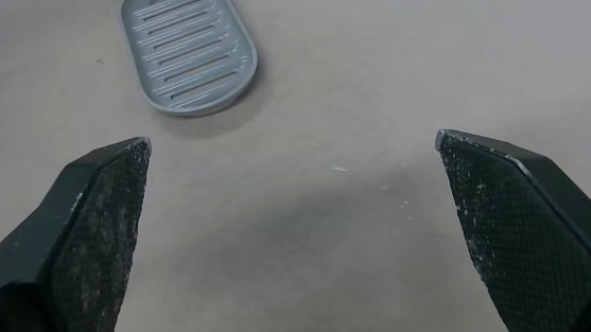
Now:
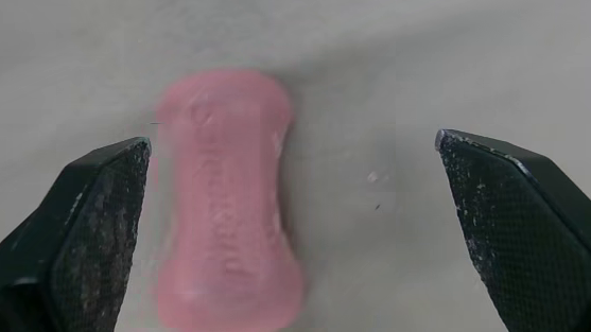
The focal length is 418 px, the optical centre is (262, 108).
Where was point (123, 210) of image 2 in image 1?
on the gripper
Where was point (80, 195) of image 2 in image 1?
on the gripper
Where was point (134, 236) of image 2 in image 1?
on the gripper
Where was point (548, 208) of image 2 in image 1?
on the gripper
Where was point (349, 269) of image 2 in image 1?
out of view
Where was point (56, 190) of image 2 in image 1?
on the gripper
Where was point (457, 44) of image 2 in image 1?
hidden
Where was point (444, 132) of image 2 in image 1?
on the gripper
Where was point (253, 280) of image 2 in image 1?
out of view
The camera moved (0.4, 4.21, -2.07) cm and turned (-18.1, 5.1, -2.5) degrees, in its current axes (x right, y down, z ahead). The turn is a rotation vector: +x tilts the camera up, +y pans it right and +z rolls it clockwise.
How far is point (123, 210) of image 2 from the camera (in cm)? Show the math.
Match in image 1: it moves with the camera, so can't triangulate
Estimated depth ~ 8.2 cm
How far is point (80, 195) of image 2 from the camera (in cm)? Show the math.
Match in image 1: it moves with the camera, so can't triangulate
Estimated depth ~ 6.6 cm
